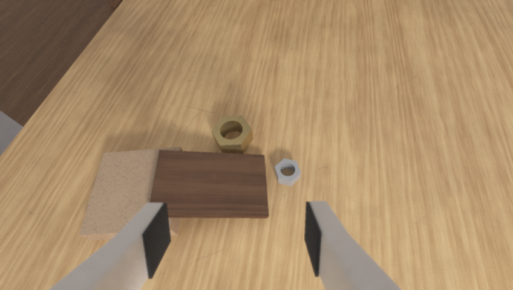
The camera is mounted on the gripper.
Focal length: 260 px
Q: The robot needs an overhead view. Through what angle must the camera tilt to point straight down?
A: approximately 32 deg
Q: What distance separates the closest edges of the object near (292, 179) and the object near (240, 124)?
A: approximately 0.03 m
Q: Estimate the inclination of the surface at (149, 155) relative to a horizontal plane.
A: approximately 0 deg
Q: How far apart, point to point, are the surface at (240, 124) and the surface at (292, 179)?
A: approximately 0.07 m
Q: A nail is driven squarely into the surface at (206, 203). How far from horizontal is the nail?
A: approximately 76 deg
